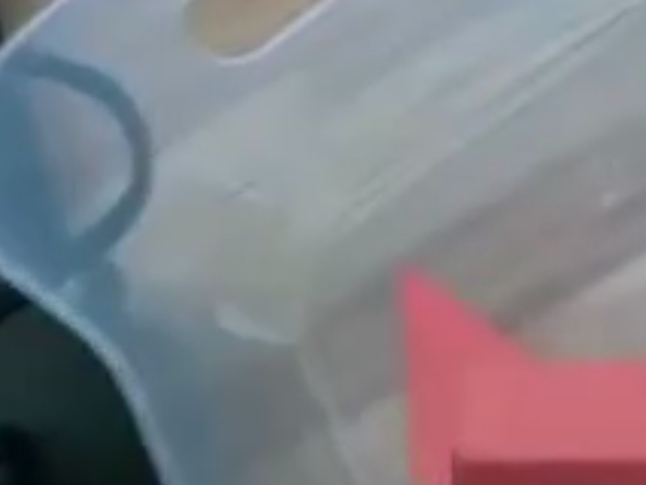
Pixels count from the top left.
**camera to the spot at pixel x=374, y=316 distance pls
(Unit: cm)**
21.2 cm.

**camera to the spot at pixel x=429, y=95 distance pls
(Unit: cm)**
22.3 cm.

**camera to the spot at pixel x=235, y=453 distance pls
(Unit: cm)**
21.8 cm.

**camera to the spot at pixel x=541, y=107 distance pls
(Unit: cm)**
20.8 cm.

**camera to the spot at pixel x=216, y=107 distance pls
(Unit: cm)**
25.1 cm.

**camera to the spot at pixel x=228, y=134 distance pls
(Unit: cm)**
24.7 cm.

**Is the spot at pixel x=313, y=198 less than 40 cm out from the lens?**
Yes.

